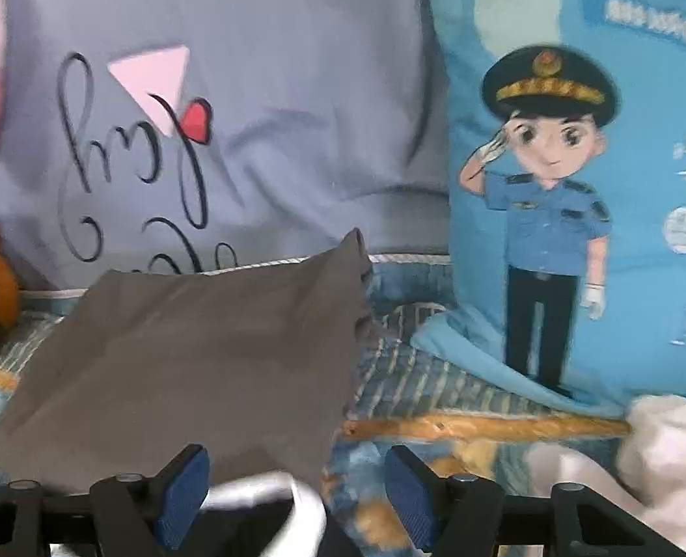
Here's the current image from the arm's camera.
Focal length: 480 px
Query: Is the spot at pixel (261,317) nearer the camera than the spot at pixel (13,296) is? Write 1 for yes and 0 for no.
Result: 1
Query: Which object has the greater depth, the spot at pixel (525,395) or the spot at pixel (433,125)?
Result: spot at pixel (433,125)
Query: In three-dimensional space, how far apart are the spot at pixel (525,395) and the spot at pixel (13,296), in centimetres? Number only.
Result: 61.3
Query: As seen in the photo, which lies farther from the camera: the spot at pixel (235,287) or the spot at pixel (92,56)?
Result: spot at pixel (92,56)
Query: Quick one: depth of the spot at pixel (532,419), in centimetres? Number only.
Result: 33.9
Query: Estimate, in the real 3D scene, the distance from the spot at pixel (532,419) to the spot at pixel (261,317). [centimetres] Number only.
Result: 21.5
